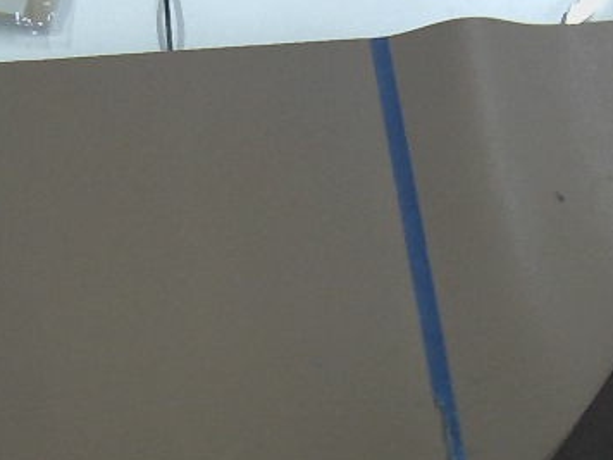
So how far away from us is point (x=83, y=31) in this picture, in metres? I'd say 0.555 metres.
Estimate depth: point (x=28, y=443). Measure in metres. Looks like 0.350 metres.
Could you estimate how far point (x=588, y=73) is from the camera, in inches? Close to 17.6 inches.
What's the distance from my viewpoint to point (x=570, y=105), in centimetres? 43.8 centimetres from the camera.
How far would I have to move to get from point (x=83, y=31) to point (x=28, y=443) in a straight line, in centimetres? Close to 30.7 centimetres.
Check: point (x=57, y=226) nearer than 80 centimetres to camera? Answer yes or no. Yes.
